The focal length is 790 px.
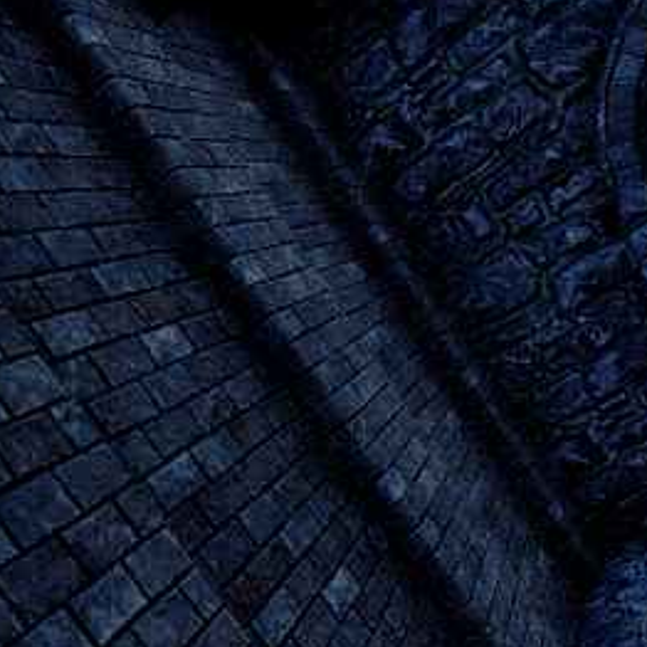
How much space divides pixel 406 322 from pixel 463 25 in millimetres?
2576

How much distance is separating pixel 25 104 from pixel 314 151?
131 inches

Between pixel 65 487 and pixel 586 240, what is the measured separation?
5721 millimetres

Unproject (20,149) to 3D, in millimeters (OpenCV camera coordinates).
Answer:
(-1346, -746, 3967)

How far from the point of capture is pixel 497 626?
15.2 ft

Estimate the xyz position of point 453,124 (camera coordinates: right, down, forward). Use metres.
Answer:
(1.21, -1.73, 7.44)

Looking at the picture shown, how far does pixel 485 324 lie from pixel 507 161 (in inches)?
58.3

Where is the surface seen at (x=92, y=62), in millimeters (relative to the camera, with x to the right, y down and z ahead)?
(-1196, -1337, 4704)

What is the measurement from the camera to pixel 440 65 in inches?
291

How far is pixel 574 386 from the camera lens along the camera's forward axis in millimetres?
7416

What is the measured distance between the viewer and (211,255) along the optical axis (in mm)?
4666

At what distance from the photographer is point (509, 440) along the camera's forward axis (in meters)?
7.05

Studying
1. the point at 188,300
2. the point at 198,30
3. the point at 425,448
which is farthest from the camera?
the point at 198,30

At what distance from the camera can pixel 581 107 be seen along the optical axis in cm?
704

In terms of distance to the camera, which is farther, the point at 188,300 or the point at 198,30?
the point at 198,30

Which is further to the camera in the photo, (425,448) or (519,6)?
(519,6)

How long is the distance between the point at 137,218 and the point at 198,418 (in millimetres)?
1218

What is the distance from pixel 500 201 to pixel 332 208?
5.12ft

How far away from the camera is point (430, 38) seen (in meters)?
7.40

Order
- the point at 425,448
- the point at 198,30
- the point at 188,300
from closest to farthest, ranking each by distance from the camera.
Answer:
the point at 188,300 < the point at 425,448 < the point at 198,30

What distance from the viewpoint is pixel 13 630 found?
218cm

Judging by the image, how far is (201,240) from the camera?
15.3 feet
